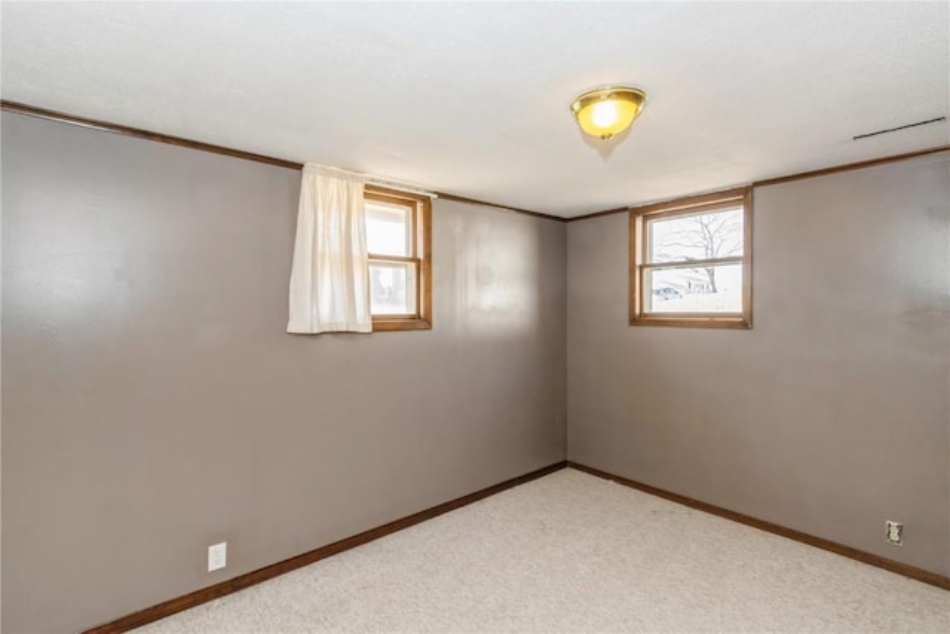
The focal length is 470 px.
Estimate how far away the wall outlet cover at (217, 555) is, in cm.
251.8
